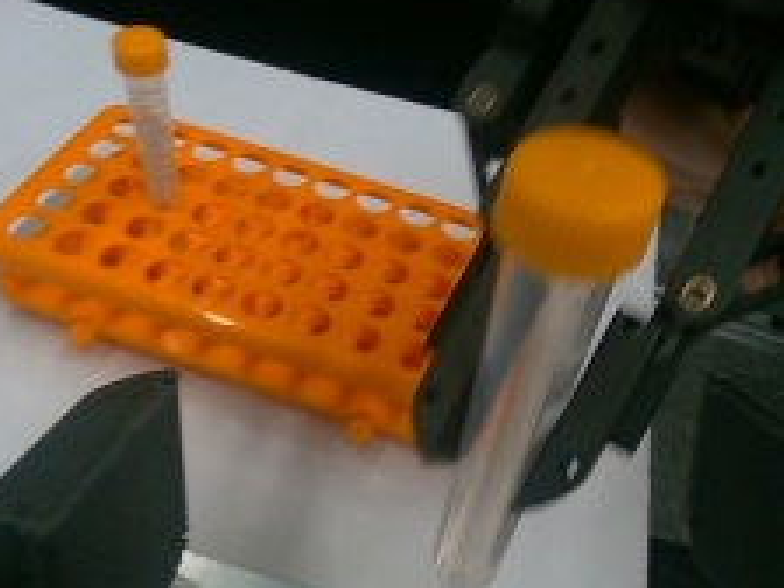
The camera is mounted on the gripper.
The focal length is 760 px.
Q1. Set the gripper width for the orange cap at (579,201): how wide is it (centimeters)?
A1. Roughly 2.0cm.

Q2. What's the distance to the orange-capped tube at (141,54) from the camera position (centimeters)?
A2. About 29.1cm from the camera.

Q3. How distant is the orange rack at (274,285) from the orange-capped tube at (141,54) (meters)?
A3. It's about 0.105m.

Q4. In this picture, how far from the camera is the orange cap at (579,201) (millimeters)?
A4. Close to 94mm.

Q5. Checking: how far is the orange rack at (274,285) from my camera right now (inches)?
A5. The camera is 13.1in from the orange rack at (274,285).

